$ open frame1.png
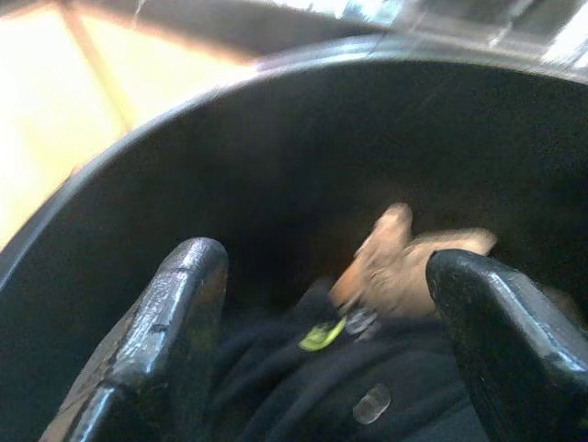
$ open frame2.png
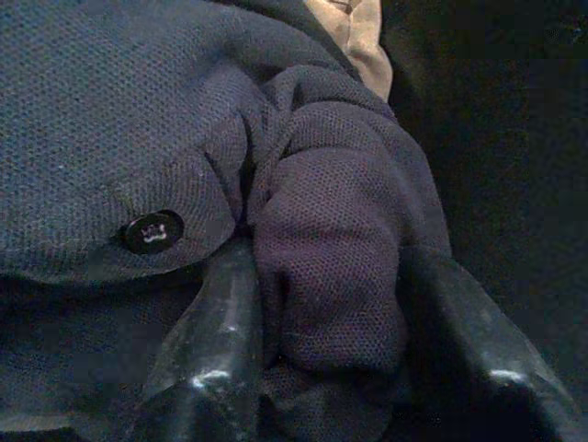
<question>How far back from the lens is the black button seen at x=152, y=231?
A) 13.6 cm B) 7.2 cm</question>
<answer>B) 7.2 cm</answer>
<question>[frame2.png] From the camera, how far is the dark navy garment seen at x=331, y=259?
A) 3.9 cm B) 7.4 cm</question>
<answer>B) 7.4 cm</answer>
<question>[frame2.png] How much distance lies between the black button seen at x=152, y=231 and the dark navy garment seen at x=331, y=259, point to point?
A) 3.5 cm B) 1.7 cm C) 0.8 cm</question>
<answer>A) 3.5 cm</answer>
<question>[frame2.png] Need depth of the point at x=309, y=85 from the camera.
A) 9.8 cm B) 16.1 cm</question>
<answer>A) 9.8 cm</answer>
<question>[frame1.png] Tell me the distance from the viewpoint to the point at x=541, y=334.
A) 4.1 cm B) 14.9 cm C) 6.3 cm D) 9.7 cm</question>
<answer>C) 6.3 cm</answer>
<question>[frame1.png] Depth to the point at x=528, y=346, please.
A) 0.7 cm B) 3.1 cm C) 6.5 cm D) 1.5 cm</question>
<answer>C) 6.5 cm</answer>
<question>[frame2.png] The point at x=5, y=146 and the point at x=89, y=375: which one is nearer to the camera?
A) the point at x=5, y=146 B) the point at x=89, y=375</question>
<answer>A) the point at x=5, y=146</answer>
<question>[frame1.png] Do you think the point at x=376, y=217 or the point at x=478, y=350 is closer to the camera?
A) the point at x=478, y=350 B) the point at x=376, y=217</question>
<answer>A) the point at x=478, y=350</answer>
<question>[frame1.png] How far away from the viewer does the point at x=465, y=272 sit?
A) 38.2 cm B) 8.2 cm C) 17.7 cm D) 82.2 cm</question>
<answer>B) 8.2 cm</answer>
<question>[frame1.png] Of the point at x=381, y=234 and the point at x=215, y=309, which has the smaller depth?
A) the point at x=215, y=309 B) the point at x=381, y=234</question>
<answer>A) the point at x=215, y=309</answer>
